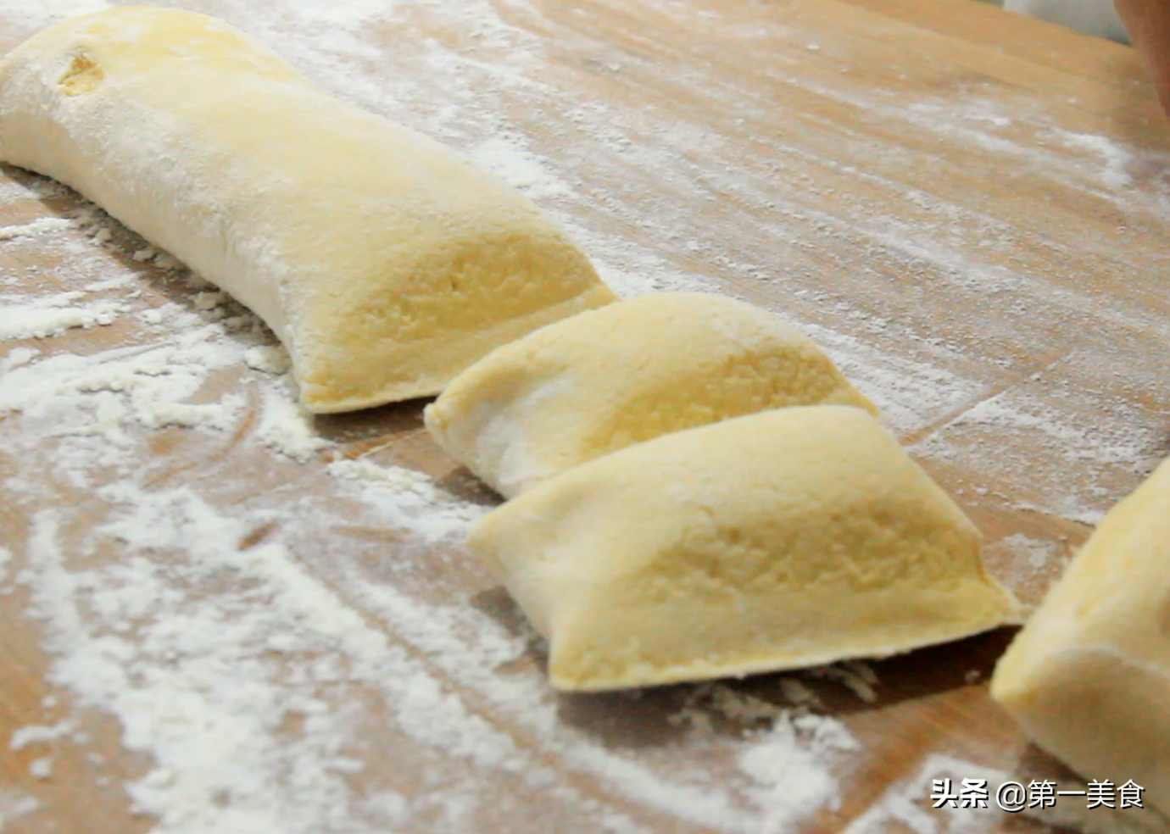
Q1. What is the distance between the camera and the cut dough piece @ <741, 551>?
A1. Roughly 0.233 metres from the viewpoint.

